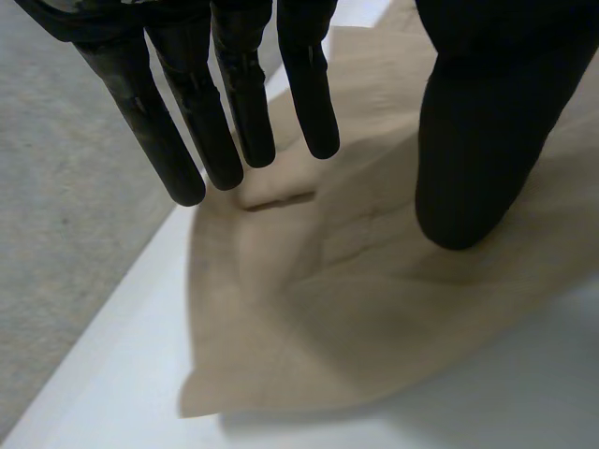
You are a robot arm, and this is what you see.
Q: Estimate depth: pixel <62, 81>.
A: 44.5 cm
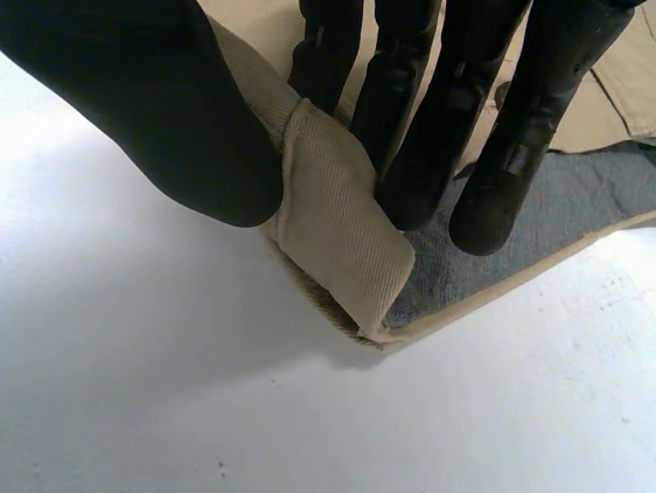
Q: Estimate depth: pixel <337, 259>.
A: 11.4 cm
